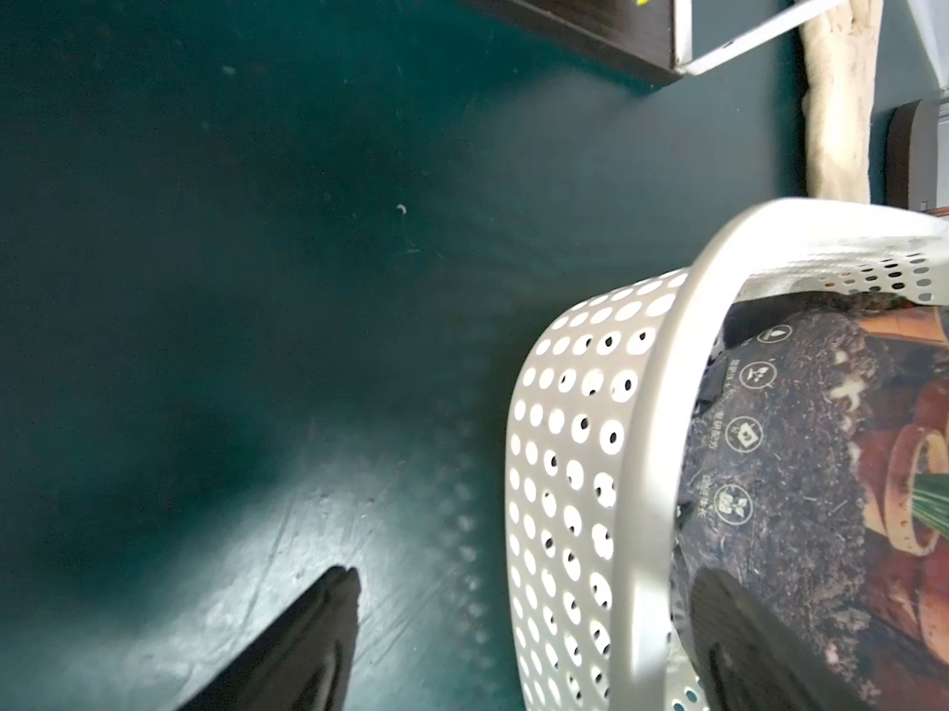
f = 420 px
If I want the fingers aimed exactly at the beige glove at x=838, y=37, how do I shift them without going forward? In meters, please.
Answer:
right 0.210 m, then up 0.144 m
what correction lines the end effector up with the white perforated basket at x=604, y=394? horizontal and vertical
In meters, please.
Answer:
right 0.021 m, then up 0.030 m
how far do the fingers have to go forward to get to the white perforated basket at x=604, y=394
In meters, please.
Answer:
0.032 m
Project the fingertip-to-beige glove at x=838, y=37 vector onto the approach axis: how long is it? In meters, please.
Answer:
0.277 m
